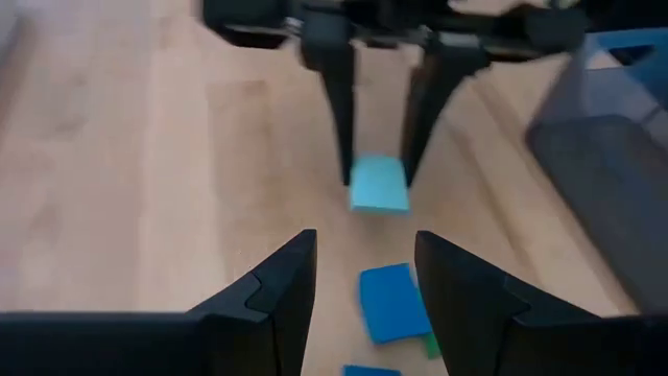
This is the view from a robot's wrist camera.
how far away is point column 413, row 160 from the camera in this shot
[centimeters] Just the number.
18.7
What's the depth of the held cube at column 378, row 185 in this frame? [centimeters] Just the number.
18.0
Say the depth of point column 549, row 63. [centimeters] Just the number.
35.2
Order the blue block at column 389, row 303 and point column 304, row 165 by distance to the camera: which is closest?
blue block at column 389, row 303
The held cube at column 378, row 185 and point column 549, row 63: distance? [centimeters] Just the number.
29.6
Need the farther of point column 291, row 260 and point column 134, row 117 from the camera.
point column 134, row 117
